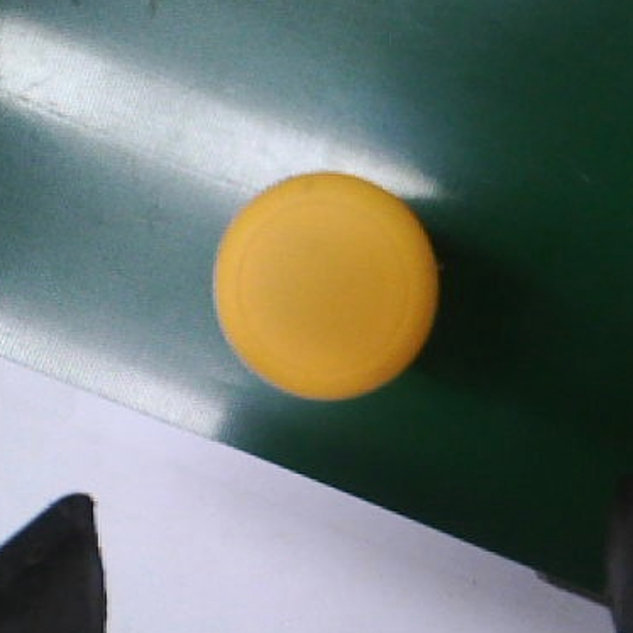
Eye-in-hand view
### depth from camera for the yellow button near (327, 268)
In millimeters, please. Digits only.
138

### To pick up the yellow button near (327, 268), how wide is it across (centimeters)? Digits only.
3.8

